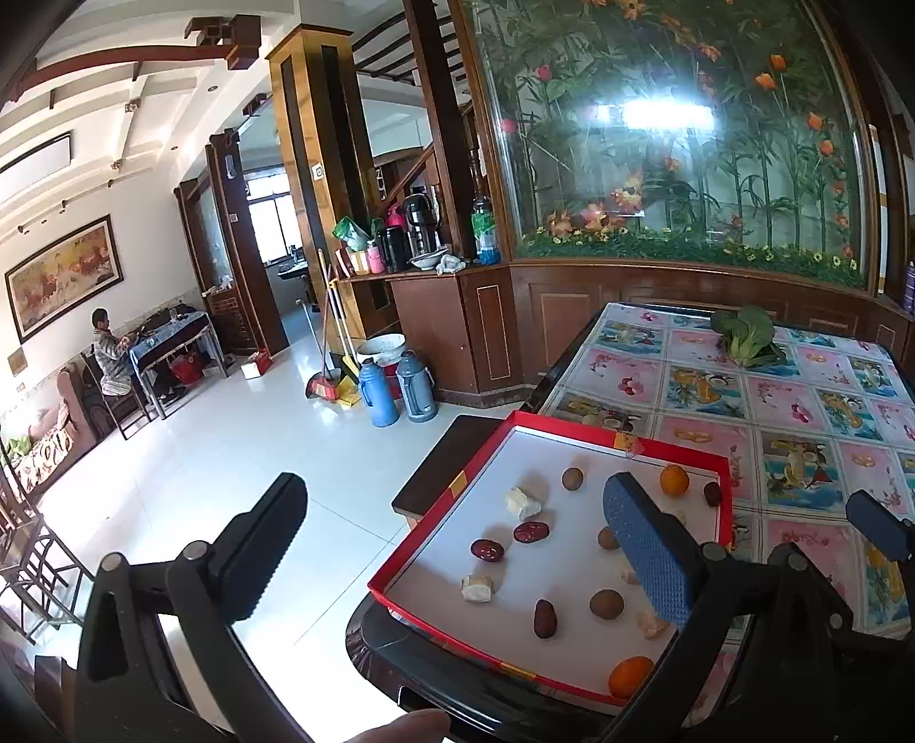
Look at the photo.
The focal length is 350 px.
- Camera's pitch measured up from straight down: 62 deg
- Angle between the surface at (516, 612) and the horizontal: 1 deg
